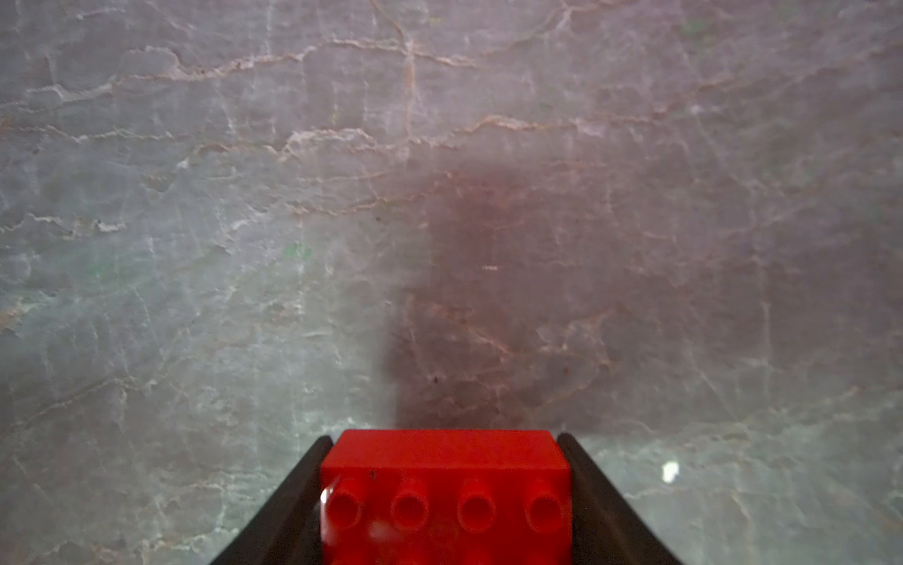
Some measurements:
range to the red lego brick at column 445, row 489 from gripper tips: 2 centimeters
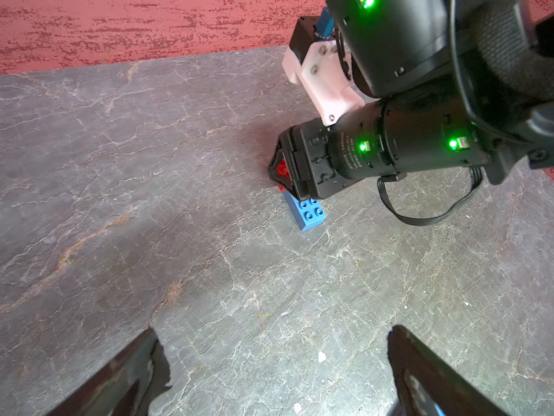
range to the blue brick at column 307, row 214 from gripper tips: 21 centimeters
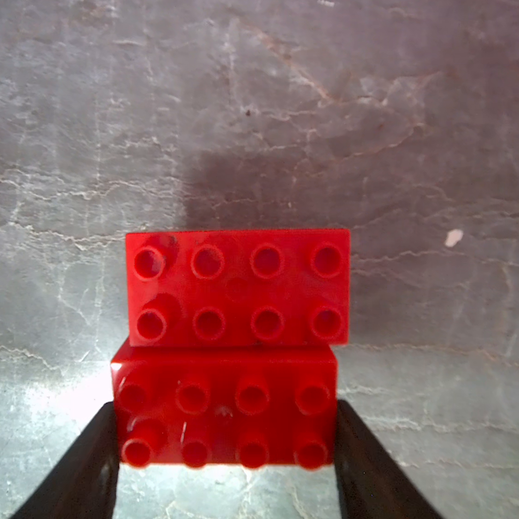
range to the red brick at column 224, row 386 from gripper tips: 2 centimeters
